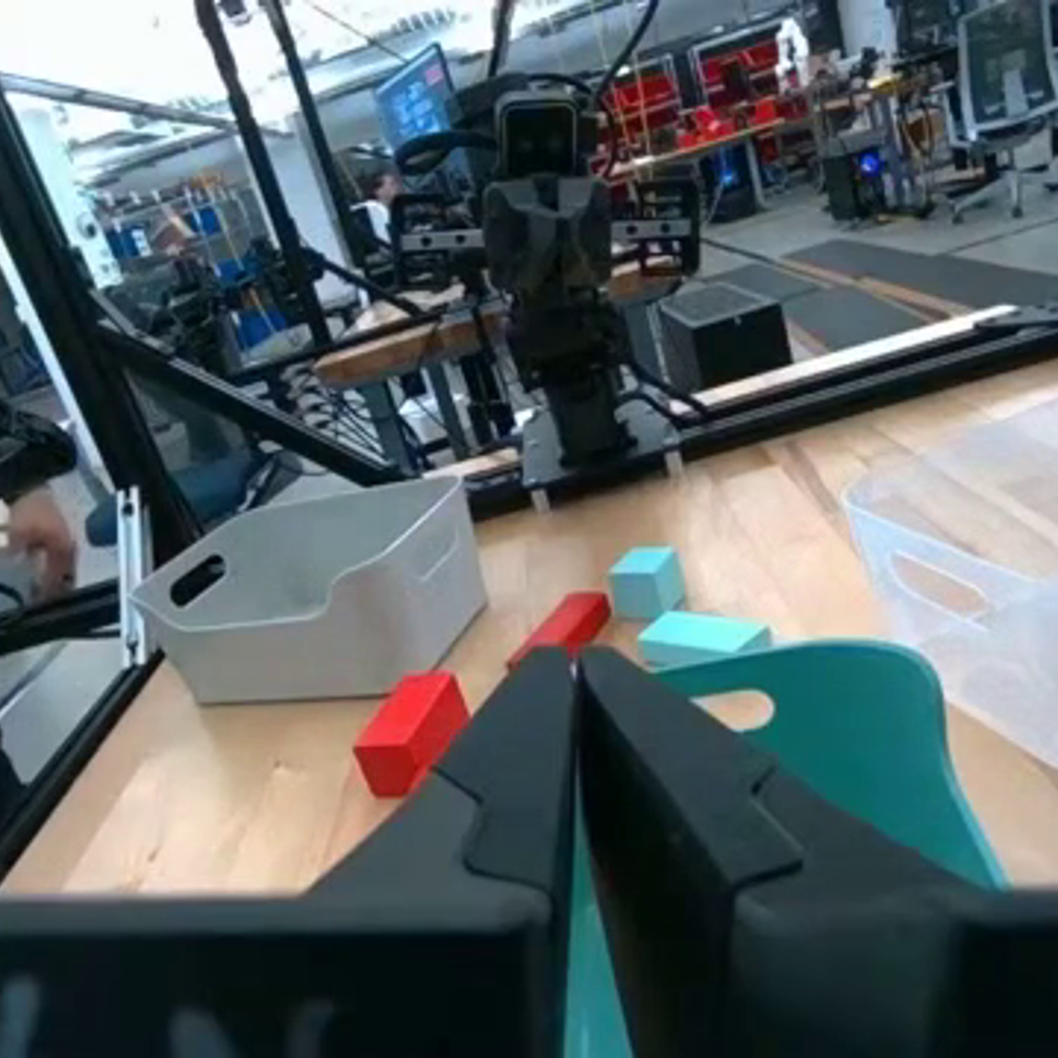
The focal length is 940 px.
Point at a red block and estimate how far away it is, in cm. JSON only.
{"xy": [421, 718], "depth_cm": 43.4}
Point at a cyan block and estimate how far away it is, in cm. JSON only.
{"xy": [645, 577], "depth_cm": 50.5}
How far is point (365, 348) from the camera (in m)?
1.949
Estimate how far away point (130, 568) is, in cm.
71.4
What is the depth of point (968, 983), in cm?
3.4
